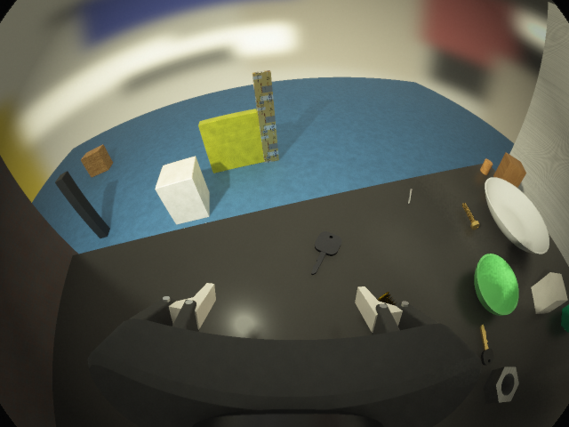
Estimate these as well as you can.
**Say the depth of the key at 484,345.
A: 4.8 in
B: 8.0 in**
A: 4.8 in

**Which is farther away in this picture, the bowl at 496,285 or the bolt at 473,223?
A: the bowl
B: the bolt**
B: the bolt

**Please report the distance between the lens and the point at 252,119.
A: 12.7 in
B: 56.0 in
C: 26.6 in**
B: 56.0 in

**Depth estimate for the cylinder at 486,166, please.
A: 11.7 in
B: 22.7 in**
A: 11.7 in

**farther from camera: the point at 305,119 or the point at 477,180?
A: the point at 477,180
B: the point at 305,119**
B: the point at 305,119

**Taking the point at 490,233 as the reference, how far behind it is the point at 270,155 in depth?
A: 56.9 in
B: 593.8 in
C: 124.4 in
D: 271.8 in**
A: 56.9 in

**Camera-to-block at 510,170 range?
A: 9.5 in
B: 6.4 in**
A: 9.5 in

**Tell me the distance from the camera to the point at 452,323.
A: 37.0 in
B: 11.0 in
C: 20.2 in
D: 6.0 in**
D: 6.0 in

